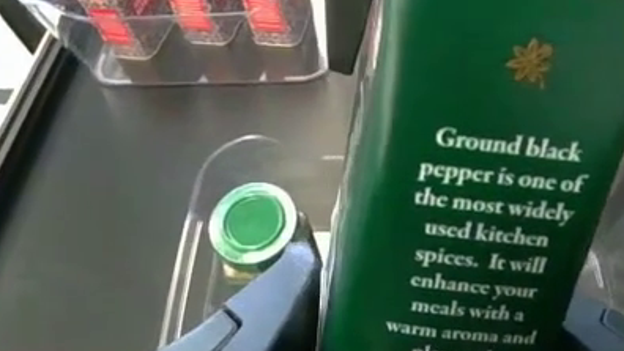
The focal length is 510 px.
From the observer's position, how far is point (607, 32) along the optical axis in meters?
0.050

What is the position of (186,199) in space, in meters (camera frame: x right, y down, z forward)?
(-0.097, 0.019, 0.407)

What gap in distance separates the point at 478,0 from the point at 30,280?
1.362ft

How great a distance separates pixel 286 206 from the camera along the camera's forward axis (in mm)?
256

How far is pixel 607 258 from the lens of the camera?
12.45 inches

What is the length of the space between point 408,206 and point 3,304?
16.01 inches

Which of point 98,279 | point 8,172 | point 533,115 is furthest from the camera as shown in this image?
point 8,172

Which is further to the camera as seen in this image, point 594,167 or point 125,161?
point 125,161

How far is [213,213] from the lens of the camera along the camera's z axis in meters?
0.258

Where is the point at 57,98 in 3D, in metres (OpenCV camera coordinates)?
(-0.236, -0.072, 0.491)

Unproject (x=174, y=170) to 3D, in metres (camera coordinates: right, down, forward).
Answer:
(-0.111, -0.004, 0.424)

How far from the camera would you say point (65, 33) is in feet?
1.479

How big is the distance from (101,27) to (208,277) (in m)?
0.285

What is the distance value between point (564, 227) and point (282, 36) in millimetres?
388

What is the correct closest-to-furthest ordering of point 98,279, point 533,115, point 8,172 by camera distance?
point 533,115, point 98,279, point 8,172

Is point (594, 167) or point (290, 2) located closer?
point (594, 167)

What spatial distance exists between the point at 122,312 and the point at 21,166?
0.587ft

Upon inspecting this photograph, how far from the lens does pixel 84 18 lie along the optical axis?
44.6cm

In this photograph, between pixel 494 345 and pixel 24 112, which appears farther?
pixel 24 112

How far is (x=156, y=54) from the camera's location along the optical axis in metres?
0.454

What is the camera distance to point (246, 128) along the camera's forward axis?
0.437 m

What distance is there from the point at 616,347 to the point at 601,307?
0.012 m

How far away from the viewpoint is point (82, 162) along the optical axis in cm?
44.3
